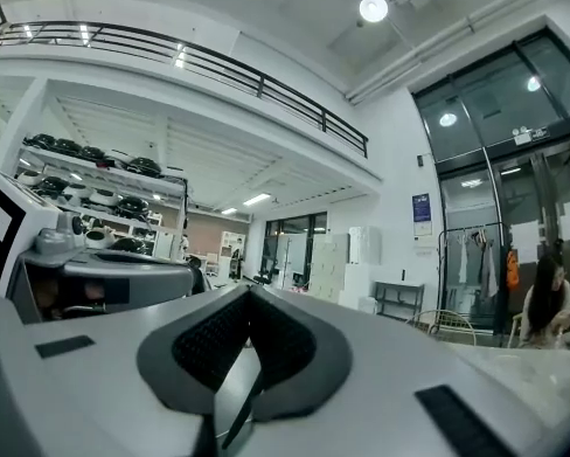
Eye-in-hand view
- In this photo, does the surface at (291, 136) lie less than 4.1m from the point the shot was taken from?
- Yes
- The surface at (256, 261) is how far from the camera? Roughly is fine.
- Approximately 6.3m
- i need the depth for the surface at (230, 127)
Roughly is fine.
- Approximately 1.6m
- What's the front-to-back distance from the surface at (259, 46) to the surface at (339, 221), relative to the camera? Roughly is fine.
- Approximately 1.7m
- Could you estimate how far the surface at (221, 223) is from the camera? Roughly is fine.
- Approximately 6.5m
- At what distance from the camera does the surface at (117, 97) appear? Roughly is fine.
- Approximately 1.0m
